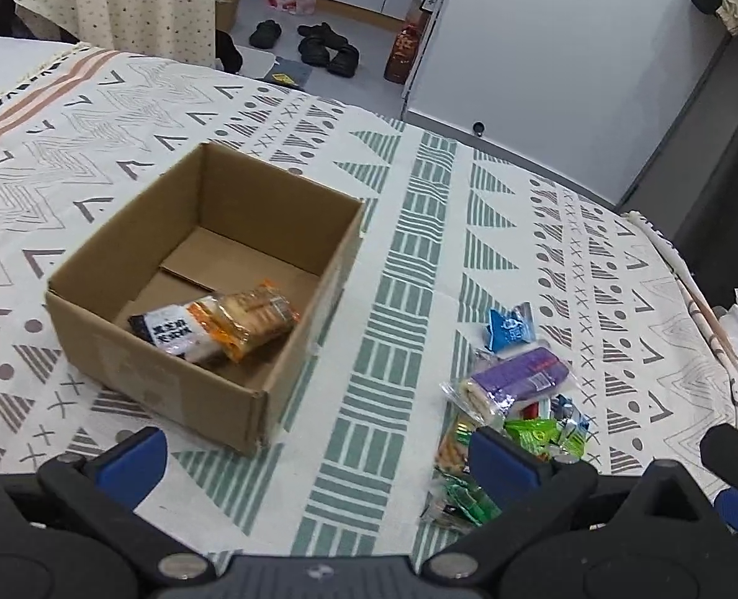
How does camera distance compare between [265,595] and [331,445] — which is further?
[331,445]

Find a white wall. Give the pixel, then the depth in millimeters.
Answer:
(560, 31), 1241 millimeters

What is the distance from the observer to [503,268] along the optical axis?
1.704ft

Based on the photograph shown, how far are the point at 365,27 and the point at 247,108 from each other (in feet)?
6.912

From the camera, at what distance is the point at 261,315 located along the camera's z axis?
31.4 cm

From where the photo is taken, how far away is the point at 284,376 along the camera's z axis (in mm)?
262

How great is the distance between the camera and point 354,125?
2.100 ft

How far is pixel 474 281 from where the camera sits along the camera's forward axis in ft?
1.595

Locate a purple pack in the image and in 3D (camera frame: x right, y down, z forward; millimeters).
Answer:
(519, 372), at (127, 60, 369)

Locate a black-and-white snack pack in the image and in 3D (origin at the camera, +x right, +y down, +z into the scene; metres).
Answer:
[175, 334], at (-0.133, 0.024, 0.300)

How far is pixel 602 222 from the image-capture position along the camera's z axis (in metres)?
0.659

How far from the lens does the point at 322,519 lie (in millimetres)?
289

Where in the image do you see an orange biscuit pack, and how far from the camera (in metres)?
[256,314], 0.311 metres

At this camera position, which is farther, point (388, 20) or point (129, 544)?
point (388, 20)

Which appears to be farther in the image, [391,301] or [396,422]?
[391,301]

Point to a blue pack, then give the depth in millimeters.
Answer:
(509, 329), 430 millimeters

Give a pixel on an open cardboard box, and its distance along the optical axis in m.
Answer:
(118,354), 0.236 m

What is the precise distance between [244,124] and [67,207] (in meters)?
0.274

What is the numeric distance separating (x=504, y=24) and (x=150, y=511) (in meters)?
1.578

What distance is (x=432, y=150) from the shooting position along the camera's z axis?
0.648 metres

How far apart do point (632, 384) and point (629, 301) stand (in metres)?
0.139

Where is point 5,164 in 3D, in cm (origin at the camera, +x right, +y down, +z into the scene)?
(-43.1, -17.2, 41.4)

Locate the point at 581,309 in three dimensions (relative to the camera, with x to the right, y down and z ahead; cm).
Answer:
(25.6, 1.0, 51.6)
